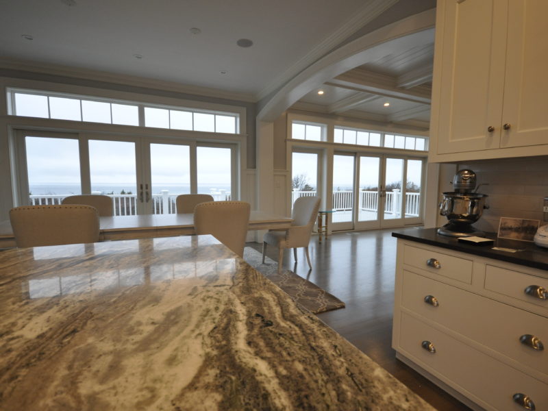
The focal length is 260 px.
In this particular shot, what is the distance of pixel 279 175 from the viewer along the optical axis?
4.97 meters

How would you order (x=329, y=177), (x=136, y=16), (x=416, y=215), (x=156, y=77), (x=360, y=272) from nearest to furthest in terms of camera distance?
1. (x=136, y=16)
2. (x=360, y=272)
3. (x=156, y=77)
4. (x=329, y=177)
5. (x=416, y=215)

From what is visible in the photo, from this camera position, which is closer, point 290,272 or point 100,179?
point 290,272

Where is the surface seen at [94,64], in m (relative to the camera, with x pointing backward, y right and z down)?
(-3.48, -2.37, -1.86)

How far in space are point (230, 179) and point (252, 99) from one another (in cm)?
148

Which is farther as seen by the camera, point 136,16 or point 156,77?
point 156,77

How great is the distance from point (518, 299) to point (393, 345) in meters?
0.80

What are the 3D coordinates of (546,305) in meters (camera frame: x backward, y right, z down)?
(-1.04, 1.07, 0.39)

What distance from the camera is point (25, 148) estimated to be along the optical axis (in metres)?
3.65

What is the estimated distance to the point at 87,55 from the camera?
327 centimetres

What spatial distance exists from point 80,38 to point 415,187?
704 centimetres

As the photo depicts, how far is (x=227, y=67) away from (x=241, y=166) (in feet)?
5.32

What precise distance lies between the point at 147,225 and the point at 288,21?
238 centimetres

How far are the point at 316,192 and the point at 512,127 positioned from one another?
4.39m

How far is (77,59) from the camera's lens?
337 centimetres

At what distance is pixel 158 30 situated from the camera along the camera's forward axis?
9.04 feet

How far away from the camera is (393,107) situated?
17.6ft

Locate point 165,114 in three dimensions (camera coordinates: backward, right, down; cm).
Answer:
(-431, -177, -148)

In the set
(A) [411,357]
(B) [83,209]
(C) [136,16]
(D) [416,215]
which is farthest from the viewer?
(D) [416,215]

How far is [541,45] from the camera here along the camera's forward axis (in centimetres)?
117

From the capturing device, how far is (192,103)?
171 inches

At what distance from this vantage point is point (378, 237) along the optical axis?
213 inches

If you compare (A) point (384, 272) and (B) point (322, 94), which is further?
(B) point (322, 94)
